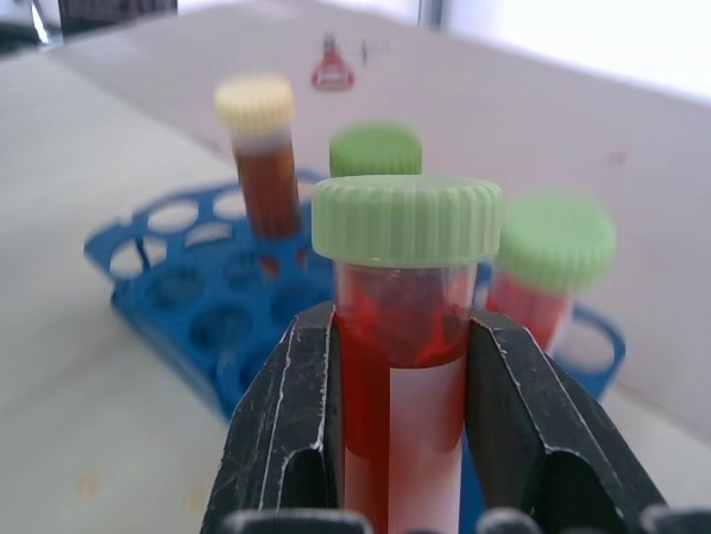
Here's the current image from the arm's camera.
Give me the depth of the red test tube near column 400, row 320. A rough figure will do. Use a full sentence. The distance from the camera to the red test tube near column 400, row 320 comes out to 8 centimeters.
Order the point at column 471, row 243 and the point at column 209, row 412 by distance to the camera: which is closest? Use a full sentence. Between the point at column 471, row 243 and the point at column 209, row 412, the one that comes first in depth is the point at column 471, row 243.
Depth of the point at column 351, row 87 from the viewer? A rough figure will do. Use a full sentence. The picture puts the point at column 351, row 87 at a depth of 49 centimeters.
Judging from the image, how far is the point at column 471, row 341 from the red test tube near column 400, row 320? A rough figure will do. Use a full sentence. The distance of the point at column 471, row 341 from the red test tube near column 400, row 320 is about 2 centimeters.
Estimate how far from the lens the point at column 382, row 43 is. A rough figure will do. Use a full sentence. Measured from the camera, the point at column 382, row 43 is 58 centimeters away.
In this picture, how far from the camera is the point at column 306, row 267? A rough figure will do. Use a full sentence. The point at column 306, row 267 lies at roughly 23 centimeters from the camera.
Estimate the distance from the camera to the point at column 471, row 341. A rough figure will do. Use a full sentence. The camera sees the point at column 471, row 341 at a depth of 9 centimeters.
